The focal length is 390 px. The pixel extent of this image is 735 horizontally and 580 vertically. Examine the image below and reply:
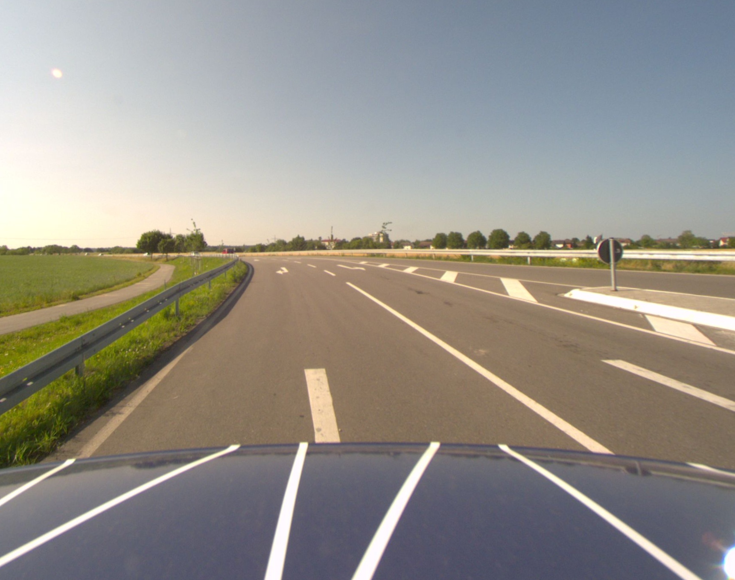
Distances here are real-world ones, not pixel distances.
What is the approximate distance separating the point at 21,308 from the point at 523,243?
4341 cm

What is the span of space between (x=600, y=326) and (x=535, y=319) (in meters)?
1.03

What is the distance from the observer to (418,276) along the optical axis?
17.0 meters

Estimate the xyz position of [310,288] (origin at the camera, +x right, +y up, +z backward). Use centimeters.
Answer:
(-215, 8, -1388)

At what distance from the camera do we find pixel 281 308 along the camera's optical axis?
996 centimetres

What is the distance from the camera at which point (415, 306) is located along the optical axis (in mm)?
10012

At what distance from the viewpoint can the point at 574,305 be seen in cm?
990

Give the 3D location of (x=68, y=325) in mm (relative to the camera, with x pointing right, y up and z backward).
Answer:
(-10260, -1283, -12007)

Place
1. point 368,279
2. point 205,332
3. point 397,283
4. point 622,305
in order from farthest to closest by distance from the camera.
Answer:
point 368,279 > point 397,283 > point 622,305 > point 205,332

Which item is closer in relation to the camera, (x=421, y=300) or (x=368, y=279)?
(x=421, y=300)

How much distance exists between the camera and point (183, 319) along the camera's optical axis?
8391mm

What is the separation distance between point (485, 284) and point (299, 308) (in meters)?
7.12

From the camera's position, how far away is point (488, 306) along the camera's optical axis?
9.89m

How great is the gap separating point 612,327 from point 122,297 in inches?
943

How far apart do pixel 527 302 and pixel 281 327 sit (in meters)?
6.21

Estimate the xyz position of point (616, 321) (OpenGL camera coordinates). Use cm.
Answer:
(454, -53, -829)

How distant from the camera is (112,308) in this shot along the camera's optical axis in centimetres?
1652

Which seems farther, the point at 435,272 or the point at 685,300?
the point at 435,272

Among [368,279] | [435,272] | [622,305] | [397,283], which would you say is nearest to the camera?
[622,305]

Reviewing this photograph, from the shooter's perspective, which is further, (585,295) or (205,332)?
(585,295)

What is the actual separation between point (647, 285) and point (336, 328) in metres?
10.4

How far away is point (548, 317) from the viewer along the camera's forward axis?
865 centimetres

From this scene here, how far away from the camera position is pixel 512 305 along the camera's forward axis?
10.0 metres
